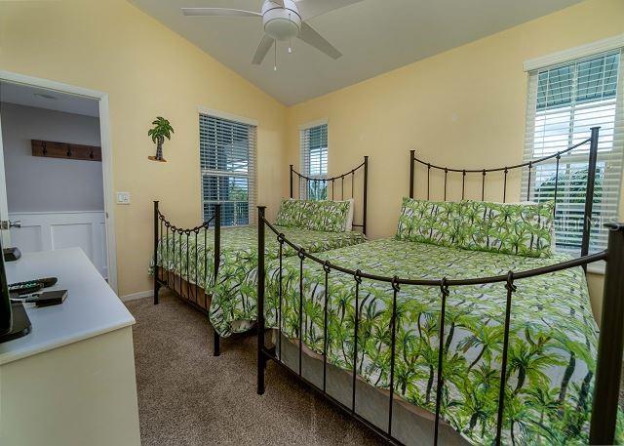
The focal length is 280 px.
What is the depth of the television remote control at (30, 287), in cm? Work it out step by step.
Edges: (8, 290), (57, 282)
True size parallel to the image plane ~ 18.3 cm
Size in pixels = sqrt((57 - 8)**2 + (290 - 282)**2) = 50 px
Depth = focal length * true size / size in pixels = 280 * 18.3 / 50 = 102.5 cm
